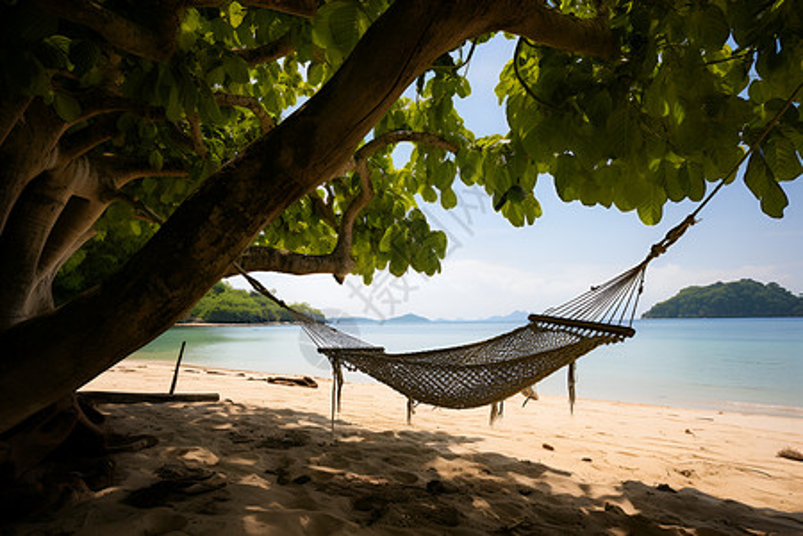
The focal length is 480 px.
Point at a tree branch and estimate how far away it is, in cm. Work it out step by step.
Location: (289, 261)
Edge pixels: (229, 267), (350, 263)
Span in pixels = √((350 - 229)² + (267 - 263)²) = 121 px
Physical span ≈ 119.5 cm
Depth = focal length · physical span / span in pixels = 480 · 119.5 / 121 = 474.0 cm
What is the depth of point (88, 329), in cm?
201.1
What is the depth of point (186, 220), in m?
2.044
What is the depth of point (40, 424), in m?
2.963
